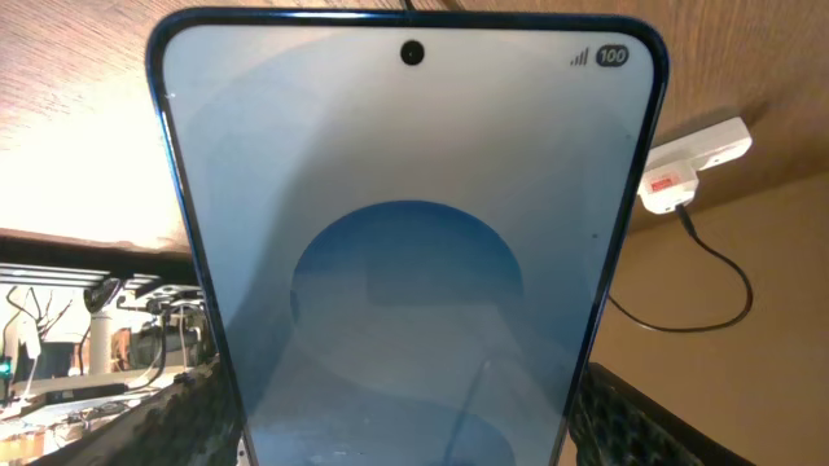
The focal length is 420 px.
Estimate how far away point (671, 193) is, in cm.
40.5
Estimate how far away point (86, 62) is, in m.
0.195
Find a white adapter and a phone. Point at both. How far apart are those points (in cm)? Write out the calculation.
White adapter: pixel (718, 144), depth ~ 40.3 cm
Phone: pixel (407, 146), depth ~ 6.9 cm
Offset across the image ~ 30.3 cm
Depth offset = 40.3 - 6.9 = 33.4 cm
Distance = sqrt(offset across the image**2 + depth offset**2) = sqrt(30.3**2 + 33.4**2) = 45.1 cm
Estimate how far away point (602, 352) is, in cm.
78.0
